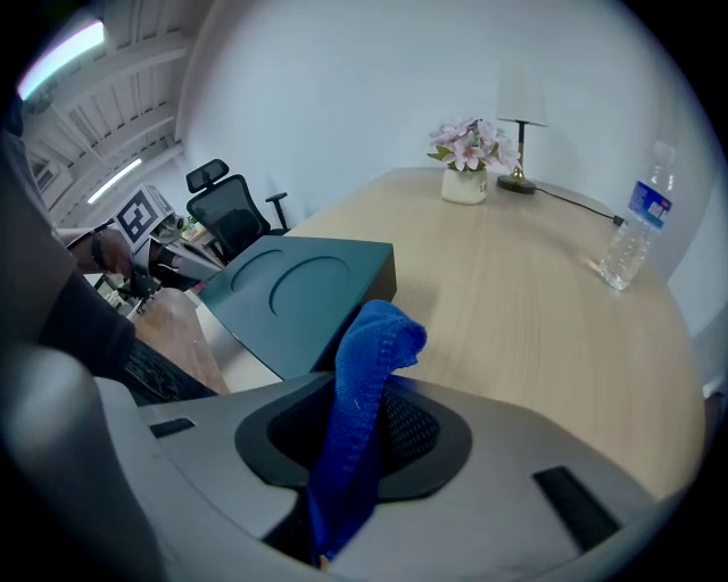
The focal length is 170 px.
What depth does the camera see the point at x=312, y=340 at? 110 mm or so.
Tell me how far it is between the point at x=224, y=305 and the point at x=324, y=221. Somewhere around 336 mm.
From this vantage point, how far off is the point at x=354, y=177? About 937 mm from the camera.
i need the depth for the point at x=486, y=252 Depth: 222 mm.
